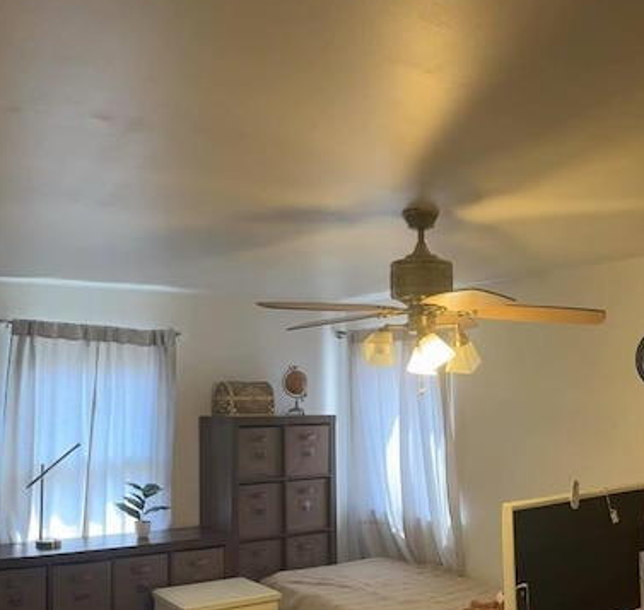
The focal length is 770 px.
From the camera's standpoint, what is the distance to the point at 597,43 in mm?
1578

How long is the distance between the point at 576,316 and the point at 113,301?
285cm

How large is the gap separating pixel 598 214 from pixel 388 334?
876 millimetres

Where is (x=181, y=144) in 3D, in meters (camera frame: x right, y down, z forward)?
(-0.37, -0.42, 2.07)

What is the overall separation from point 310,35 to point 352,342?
4.00 meters

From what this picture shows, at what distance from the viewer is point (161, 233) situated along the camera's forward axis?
3110 mm

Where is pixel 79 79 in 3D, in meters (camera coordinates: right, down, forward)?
(-0.52, -0.47, 1.65)

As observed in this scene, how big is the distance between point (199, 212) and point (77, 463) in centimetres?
226

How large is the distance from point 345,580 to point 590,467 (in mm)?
1491

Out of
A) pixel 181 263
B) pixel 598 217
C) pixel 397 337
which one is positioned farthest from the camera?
pixel 397 337

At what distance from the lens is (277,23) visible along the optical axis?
145 cm

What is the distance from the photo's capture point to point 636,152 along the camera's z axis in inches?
88.2

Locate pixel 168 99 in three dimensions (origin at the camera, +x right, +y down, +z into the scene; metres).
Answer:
(-0.35, -0.46, 1.78)

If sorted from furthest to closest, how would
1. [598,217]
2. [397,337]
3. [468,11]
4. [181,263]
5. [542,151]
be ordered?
[397,337]
[181,263]
[598,217]
[542,151]
[468,11]

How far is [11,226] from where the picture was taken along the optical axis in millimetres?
2929

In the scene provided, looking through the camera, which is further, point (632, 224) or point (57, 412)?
point (57, 412)

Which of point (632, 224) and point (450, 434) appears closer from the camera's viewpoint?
point (632, 224)

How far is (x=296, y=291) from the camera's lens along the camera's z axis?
483cm

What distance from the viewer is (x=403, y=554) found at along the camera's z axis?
4962 mm

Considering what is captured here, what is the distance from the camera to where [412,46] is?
5.12 ft

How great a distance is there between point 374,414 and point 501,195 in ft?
9.24

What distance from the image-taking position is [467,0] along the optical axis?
140cm

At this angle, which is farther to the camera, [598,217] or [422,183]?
[598,217]
